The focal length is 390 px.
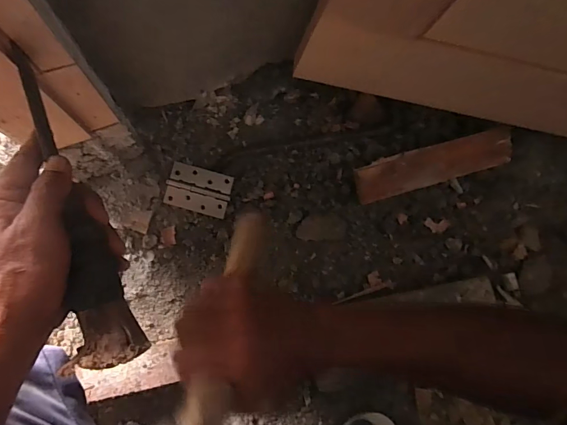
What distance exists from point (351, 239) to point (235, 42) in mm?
354

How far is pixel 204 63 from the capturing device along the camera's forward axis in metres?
0.532

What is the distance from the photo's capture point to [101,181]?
59.9 cm

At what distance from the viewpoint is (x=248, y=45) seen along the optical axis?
1.800 feet

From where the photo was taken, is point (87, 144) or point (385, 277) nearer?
point (87, 144)

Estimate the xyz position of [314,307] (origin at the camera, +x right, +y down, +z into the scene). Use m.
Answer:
(0.050, 0.154, 0.637)

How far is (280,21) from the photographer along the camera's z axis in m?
0.532

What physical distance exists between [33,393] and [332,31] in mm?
471

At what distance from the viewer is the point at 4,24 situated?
0.853 feet

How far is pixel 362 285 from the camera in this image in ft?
2.156

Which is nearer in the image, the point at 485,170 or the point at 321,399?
the point at 321,399

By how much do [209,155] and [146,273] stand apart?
0.214 meters

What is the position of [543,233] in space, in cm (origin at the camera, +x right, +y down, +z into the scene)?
(44.6, 3.6, 70.3)

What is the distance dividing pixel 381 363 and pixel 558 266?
1.204 feet

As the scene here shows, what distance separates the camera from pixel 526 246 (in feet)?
2.265

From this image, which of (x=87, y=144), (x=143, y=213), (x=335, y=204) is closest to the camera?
(x=87, y=144)

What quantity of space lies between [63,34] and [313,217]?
433mm

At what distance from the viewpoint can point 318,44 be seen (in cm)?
47.3

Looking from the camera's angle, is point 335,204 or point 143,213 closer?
point 143,213

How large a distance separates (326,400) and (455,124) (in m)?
0.498

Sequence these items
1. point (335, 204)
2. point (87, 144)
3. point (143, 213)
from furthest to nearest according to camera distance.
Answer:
point (335, 204), point (143, 213), point (87, 144)

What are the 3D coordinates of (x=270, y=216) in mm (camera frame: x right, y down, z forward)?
(-23, 6, 644)

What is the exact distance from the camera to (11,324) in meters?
0.233
